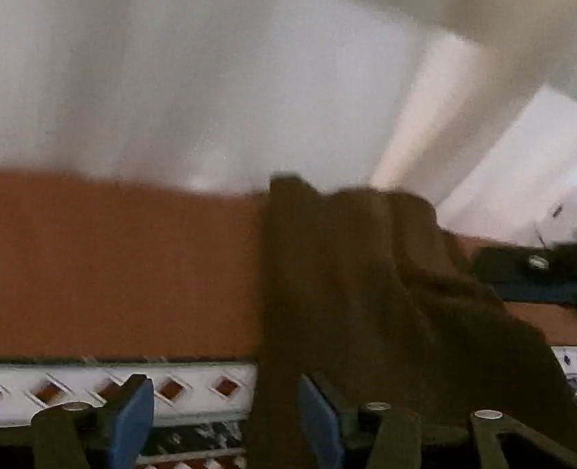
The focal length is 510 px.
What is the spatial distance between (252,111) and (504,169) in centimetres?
20.5

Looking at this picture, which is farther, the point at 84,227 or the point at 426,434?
the point at 84,227

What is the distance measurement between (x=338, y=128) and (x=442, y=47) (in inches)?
2.91

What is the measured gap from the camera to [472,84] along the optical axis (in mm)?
275

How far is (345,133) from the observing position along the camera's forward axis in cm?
28.3

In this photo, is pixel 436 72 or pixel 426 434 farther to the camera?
pixel 436 72

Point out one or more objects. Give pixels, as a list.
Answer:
- brown garment (352, 291)

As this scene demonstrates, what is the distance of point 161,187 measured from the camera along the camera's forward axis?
0.244m

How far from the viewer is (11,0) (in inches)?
6.54

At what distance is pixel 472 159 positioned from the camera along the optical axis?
0.334 metres

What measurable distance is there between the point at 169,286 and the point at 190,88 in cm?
9.3

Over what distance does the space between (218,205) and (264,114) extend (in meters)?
0.052

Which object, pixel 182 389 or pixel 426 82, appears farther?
pixel 426 82

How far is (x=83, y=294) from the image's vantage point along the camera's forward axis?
0.188 metres

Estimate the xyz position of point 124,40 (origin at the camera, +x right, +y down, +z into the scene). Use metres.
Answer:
(-0.068, -0.084, 0.199)

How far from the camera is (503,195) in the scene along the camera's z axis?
38.1cm

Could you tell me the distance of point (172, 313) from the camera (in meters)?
0.203

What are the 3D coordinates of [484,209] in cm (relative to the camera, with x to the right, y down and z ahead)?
(15.7, -2.1, 38.6)
